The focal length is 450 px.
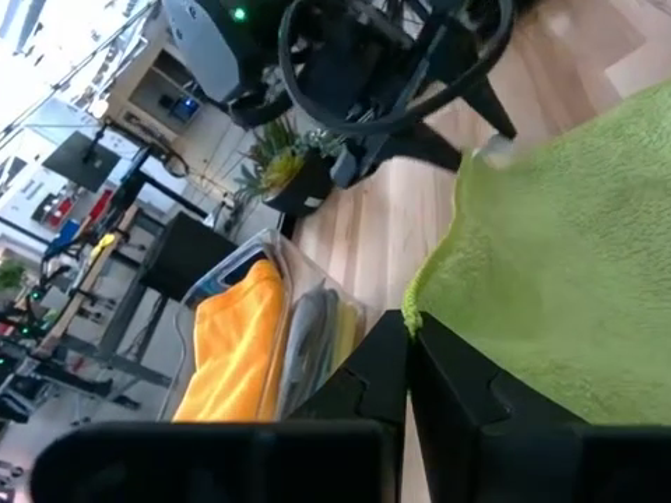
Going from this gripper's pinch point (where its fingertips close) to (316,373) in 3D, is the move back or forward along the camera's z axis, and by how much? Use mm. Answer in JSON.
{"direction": "forward", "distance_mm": 234}

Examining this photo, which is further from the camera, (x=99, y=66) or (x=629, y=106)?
(x=99, y=66)

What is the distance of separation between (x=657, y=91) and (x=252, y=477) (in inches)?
13.07

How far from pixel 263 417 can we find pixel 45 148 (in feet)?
16.577

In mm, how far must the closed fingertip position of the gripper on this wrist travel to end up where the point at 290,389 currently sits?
238

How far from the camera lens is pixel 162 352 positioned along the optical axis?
144.56 inches

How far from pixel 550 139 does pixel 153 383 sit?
3.603m

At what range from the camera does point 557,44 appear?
15.52 inches

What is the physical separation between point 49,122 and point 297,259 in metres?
5.105

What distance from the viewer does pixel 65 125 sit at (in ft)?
15.161

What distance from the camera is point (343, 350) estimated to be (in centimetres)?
37.1

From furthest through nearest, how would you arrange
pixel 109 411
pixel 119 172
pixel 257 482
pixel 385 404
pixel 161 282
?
pixel 119 172, pixel 109 411, pixel 161 282, pixel 385 404, pixel 257 482

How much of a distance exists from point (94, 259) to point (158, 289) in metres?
0.586

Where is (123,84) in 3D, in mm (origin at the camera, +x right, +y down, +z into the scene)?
(-2202, -1747, 4926)

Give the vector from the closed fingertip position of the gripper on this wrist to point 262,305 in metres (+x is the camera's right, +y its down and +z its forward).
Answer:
(-0.080, 0.025, 0.277)

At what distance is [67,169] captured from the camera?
421.1cm

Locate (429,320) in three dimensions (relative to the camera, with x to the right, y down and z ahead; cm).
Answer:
(2.0, 1.5, 9.6)

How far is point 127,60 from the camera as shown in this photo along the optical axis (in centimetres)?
498.5

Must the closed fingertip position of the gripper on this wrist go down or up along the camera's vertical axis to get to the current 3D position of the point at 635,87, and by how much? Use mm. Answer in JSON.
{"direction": "up", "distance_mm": 133}

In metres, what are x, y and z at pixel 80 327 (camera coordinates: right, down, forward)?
(-1.860, 0.560, 3.459)

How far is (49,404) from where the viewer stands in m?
4.002

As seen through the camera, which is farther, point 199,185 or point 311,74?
point 199,185

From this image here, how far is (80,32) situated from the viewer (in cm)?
479.1

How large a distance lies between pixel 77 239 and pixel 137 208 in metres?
0.543

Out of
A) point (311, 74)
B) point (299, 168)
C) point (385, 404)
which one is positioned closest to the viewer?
point (385, 404)

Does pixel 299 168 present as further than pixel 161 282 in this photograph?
No

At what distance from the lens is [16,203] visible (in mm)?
4217
